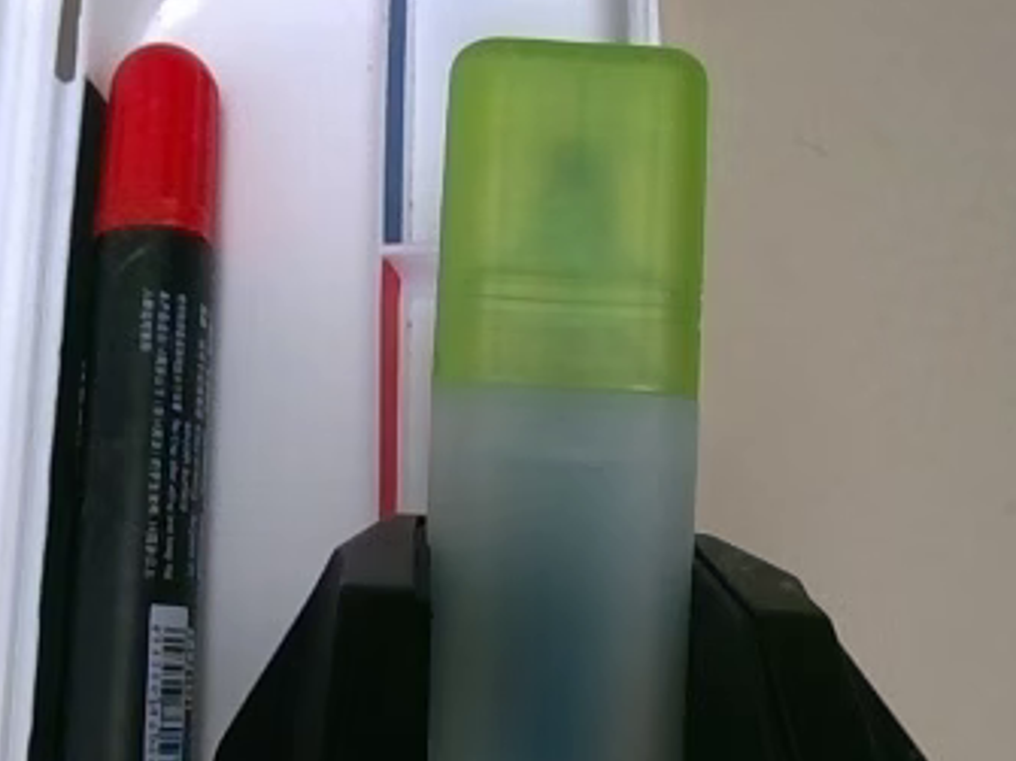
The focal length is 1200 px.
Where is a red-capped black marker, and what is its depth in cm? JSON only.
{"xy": [137, 492], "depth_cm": 16.4}
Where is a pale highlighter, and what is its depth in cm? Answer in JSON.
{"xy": [562, 492], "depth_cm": 10.9}
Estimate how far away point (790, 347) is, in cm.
16.8
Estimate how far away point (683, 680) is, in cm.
11.2
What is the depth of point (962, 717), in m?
0.154
